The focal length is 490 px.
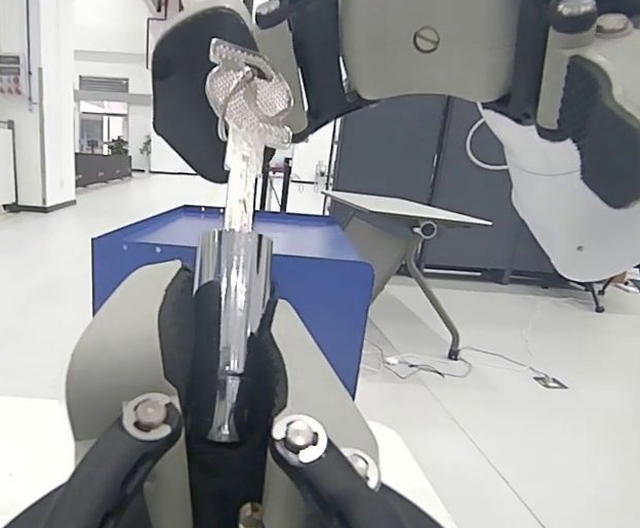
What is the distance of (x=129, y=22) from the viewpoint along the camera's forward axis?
22.607ft

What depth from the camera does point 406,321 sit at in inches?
131.75

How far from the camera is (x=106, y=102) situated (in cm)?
689.7

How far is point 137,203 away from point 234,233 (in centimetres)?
679.9

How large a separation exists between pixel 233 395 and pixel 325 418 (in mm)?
24

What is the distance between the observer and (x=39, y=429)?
1.765 ft

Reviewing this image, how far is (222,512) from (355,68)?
155 millimetres

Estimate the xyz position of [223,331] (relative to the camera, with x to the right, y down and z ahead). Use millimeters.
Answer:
(-22, 15, 111)

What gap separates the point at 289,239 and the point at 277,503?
2.667 ft

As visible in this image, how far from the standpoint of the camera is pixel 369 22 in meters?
0.18

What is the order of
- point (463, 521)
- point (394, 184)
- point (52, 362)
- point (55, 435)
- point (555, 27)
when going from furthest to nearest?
point (394, 184), point (52, 362), point (463, 521), point (55, 435), point (555, 27)

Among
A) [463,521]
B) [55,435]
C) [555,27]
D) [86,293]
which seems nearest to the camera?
[555,27]

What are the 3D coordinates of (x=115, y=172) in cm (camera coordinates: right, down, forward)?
(-309.2, -141.9, 722.0)

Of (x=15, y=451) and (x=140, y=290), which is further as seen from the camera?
(x=15, y=451)

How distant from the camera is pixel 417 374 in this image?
2489 mm

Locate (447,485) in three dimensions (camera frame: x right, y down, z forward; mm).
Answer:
(415, 715, 1612)

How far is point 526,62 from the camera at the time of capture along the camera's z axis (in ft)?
0.53

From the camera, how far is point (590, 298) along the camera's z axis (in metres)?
4.69

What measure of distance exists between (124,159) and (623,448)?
6982 mm

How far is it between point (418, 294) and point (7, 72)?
4655mm

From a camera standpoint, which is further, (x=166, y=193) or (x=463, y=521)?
(x=166, y=193)

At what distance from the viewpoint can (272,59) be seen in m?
0.17

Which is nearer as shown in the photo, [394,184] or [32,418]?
[32,418]
